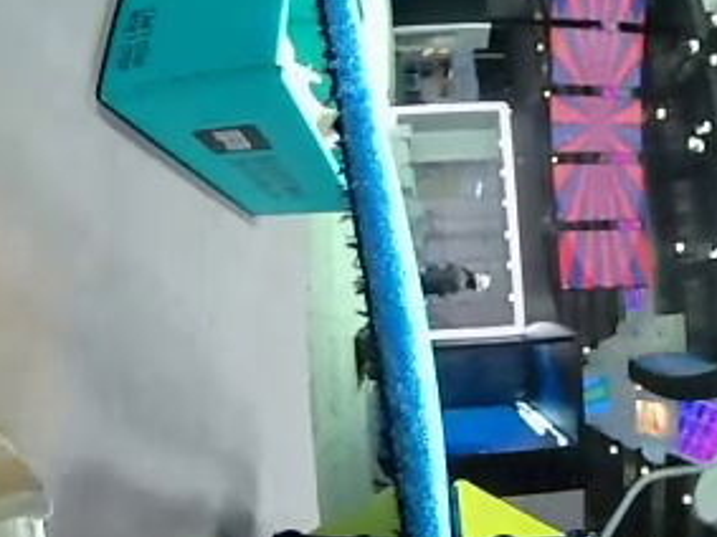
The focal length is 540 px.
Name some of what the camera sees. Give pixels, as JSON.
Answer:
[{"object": "blue insole", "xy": [391, 239]}]

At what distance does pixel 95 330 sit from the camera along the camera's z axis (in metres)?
0.341

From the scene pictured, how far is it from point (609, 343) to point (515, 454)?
204.0 cm

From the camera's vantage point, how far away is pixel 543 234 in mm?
7085

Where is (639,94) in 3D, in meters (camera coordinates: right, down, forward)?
(3.981, -2.604, 6.749)

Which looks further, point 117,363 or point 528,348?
point 528,348

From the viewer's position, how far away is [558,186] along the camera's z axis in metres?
7.045

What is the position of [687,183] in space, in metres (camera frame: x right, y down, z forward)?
(4.546, -1.254, 6.431)

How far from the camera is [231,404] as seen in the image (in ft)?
1.894

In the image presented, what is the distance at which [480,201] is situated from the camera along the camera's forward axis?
726.3cm

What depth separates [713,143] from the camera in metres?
5.796

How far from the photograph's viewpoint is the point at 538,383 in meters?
6.764

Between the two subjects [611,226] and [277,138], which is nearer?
[277,138]

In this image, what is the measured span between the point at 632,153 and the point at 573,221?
4.464 ft

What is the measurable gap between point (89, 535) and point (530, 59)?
7.963 meters

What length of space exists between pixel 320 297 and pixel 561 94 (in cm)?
490.3

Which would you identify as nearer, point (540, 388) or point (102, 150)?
point (102, 150)

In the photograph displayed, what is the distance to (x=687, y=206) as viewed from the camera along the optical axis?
253.08 inches
